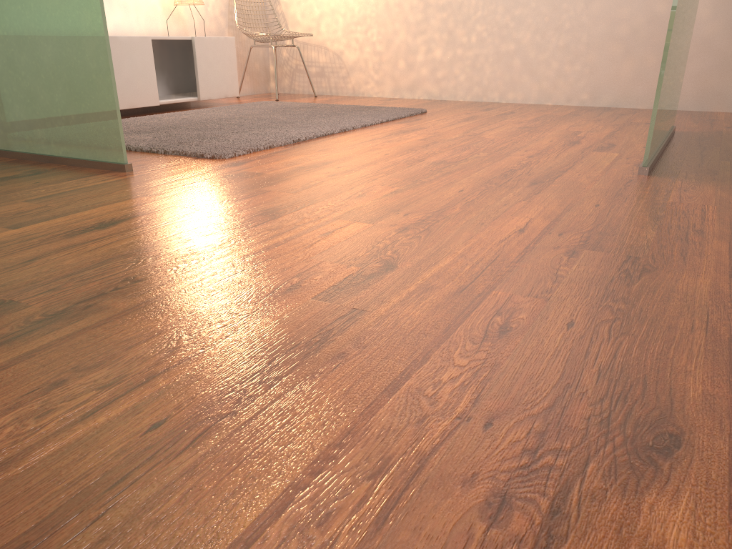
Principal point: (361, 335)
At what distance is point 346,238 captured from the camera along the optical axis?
4.80 feet

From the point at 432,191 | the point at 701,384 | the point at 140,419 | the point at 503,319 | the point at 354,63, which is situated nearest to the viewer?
the point at 140,419

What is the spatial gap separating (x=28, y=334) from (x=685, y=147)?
2.72 metres

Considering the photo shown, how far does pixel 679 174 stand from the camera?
7.12ft

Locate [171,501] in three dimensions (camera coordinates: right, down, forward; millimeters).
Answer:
(-188, 164, 626)

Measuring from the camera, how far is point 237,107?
413 centimetres

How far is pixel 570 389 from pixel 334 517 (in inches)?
15.2

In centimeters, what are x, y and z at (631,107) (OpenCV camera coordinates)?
(186, -157, 434)

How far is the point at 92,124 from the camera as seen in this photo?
2.19 metres

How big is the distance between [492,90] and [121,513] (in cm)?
474

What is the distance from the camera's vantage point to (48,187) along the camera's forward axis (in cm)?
197

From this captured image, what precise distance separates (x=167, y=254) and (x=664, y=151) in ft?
7.21

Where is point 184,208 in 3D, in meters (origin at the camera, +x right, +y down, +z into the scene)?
(-0.48, -0.35, 1.72)

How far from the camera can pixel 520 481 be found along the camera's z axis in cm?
66

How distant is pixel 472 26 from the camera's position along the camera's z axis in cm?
463

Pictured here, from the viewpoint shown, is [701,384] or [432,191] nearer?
[701,384]

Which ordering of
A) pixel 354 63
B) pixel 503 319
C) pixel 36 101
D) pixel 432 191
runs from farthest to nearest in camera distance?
1. pixel 354 63
2. pixel 36 101
3. pixel 432 191
4. pixel 503 319

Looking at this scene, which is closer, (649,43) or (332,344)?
(332,344)

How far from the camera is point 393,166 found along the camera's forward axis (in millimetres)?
2299

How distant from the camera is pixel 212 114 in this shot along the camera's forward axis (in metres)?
3.75

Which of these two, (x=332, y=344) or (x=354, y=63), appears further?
(x=354, y=63)

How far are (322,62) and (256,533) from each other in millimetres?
5313

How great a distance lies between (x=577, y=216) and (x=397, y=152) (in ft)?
3.69
